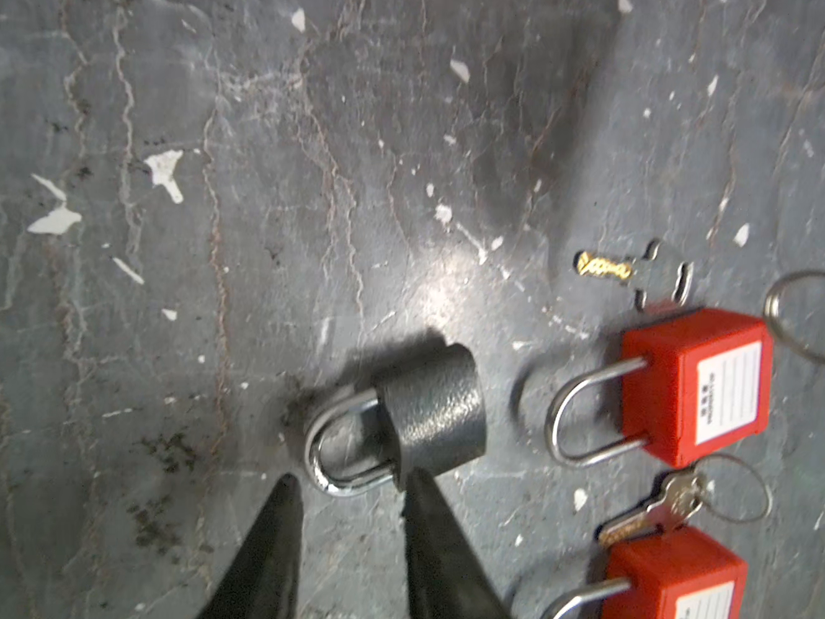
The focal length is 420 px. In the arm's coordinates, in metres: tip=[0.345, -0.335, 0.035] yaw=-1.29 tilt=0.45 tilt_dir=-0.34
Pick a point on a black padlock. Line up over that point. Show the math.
Black padlock: at (435, 419)
Where the gripper would land: (328, 455)
Error right in the image ~ 0.028 m
Error up in the image ~ 0.010 m
Image right, in the arm's axes = (cos(yaw), sin(yaw)) = (cos(-1.29), sin(-1.29)) = (0.277, -0.961)
Image up, in the arm's axes = (-sin(yaw), cos(yaw)) = (0.961, 0.277)
Move = error right * image right + error up * image up = 0.028 * (0.277, -0.961) + 0.010 * (0.961, 0.277) = (0.017, -0.024) m
New position = tip + move = (0.345, -0.335) + (0.017, -0.024) = (0.362, -0.359) m
Distance to move = sqrt(0.017**2 + (-0.024)**2) = 0.029 m
Lined up already (within 0.02 m)? 0.029 >= 0.02, so no
